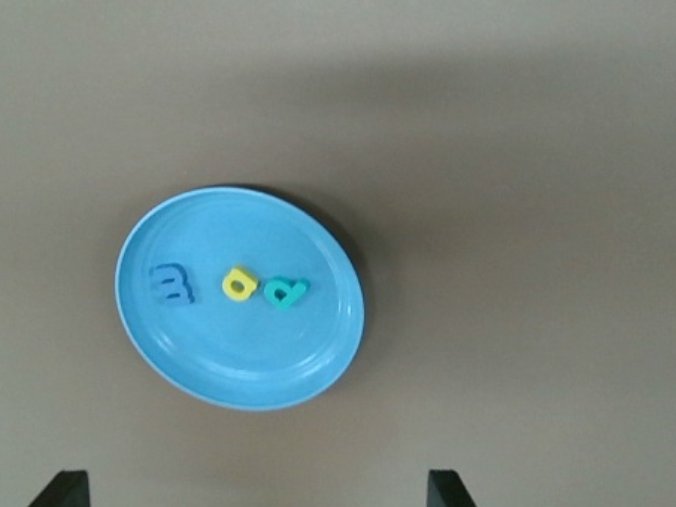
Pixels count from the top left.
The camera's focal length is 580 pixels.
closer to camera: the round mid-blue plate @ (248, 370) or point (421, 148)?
Point (421, 148)
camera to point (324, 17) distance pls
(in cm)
Approximately 37.4 cm
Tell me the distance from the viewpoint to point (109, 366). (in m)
Approximately 0.508 m
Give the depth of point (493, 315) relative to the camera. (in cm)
Approximately 45.3 cm
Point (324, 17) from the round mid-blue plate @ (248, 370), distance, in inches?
Approximately 11.2 in
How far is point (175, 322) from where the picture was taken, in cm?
Approximately 47.3 cm
